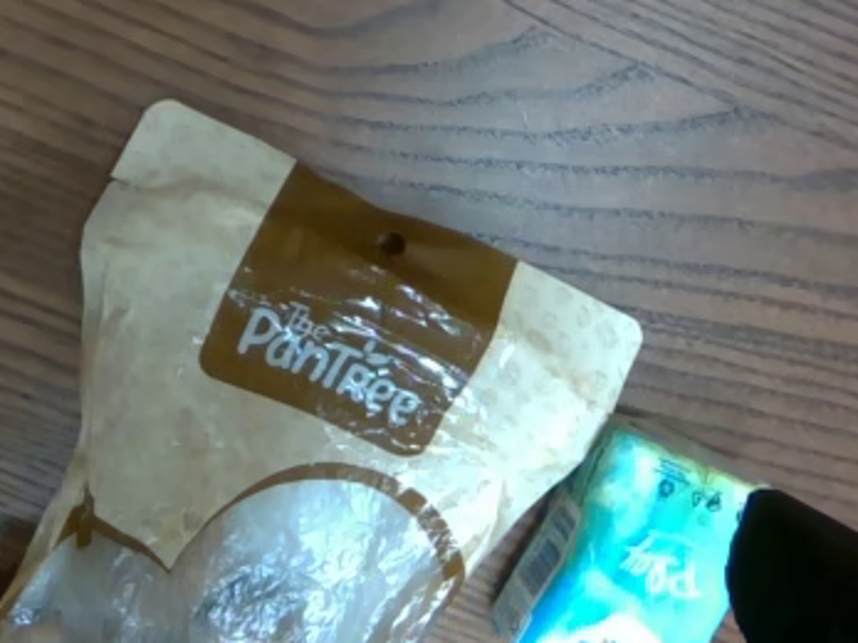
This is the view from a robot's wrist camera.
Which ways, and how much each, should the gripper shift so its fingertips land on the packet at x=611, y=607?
7.6 cm right, 11.8 cm down, 8.5 cm forward.
